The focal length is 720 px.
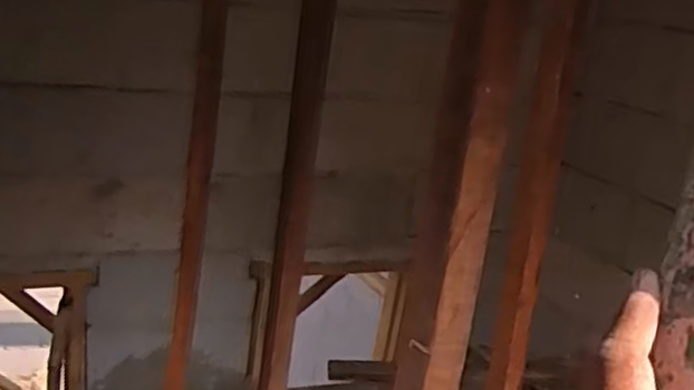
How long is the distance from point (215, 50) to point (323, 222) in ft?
3.40

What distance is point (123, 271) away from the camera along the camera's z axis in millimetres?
1923

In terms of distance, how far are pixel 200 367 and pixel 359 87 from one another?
97.7 centimetres

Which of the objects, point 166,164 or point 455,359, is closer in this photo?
point 455,359

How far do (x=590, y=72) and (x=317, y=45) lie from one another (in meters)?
0.50

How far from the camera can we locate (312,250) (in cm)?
203.9

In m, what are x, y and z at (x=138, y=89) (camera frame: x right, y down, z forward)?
(-0.530, -0.265, 1.781)

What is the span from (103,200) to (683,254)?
1.65 meters

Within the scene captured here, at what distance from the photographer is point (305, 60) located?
44.65 inches

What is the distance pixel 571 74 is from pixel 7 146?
1.16m

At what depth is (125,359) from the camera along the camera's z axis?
199.7cm

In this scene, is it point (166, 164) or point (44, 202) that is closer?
point (44, 202)

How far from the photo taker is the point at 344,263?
2127 millimetres

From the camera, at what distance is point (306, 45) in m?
1.13

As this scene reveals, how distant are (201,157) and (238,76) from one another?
0.77m

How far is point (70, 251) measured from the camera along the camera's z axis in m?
1.77

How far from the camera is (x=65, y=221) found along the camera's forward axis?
1.72m

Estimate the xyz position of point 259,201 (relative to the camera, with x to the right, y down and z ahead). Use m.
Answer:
(-0.259, 0.019, 2.057)

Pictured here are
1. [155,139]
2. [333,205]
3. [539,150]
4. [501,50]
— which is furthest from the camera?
[333,205]

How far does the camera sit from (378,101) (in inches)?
77.79

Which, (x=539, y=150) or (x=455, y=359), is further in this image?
(x=539, y=150)

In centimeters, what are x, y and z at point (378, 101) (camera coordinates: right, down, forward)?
(7.4, -24.6, 197.6)

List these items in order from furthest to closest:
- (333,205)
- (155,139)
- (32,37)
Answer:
(333,205) > (155,139) > (32,37)
